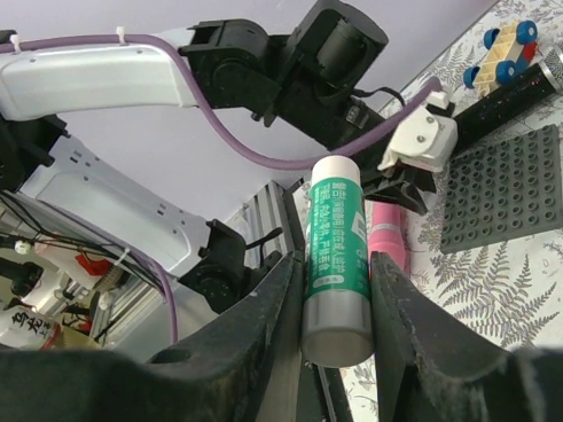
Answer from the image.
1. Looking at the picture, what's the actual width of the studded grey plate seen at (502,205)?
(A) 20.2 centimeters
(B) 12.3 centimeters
B
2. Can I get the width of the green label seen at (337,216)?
1.6 centimeters
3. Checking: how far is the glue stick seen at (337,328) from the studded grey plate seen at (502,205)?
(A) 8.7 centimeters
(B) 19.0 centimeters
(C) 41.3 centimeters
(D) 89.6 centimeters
C
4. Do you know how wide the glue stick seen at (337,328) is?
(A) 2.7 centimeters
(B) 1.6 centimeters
B
